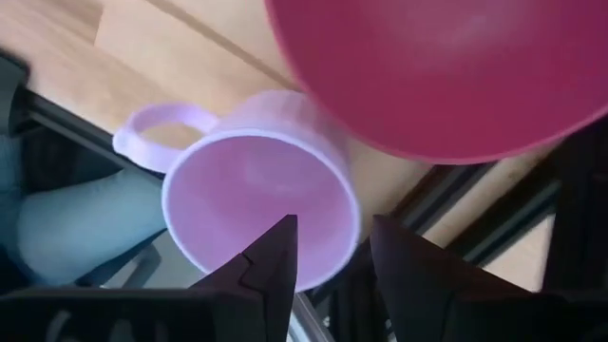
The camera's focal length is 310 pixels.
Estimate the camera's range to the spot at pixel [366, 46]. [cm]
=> 16.4
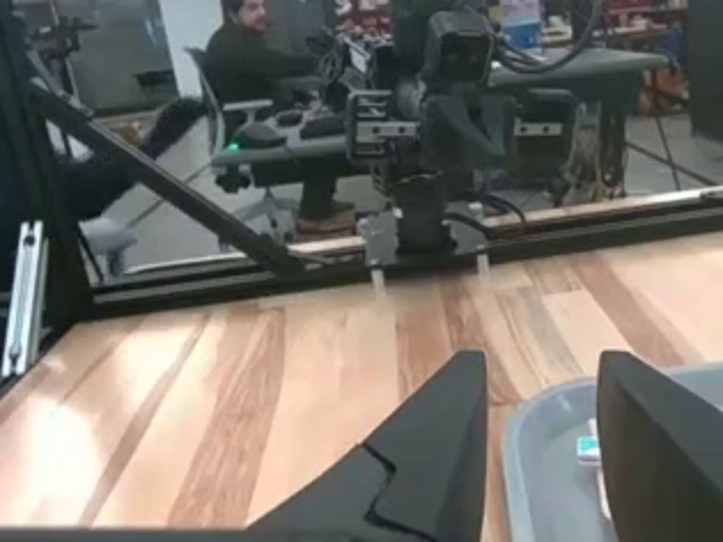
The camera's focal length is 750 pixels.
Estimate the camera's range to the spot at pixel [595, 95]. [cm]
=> 122.0
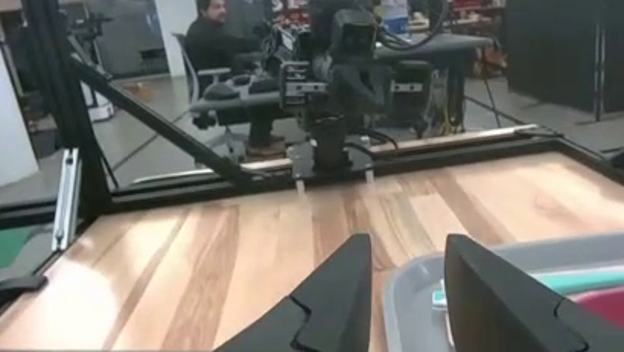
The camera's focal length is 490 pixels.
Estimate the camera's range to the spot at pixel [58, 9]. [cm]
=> 70.5
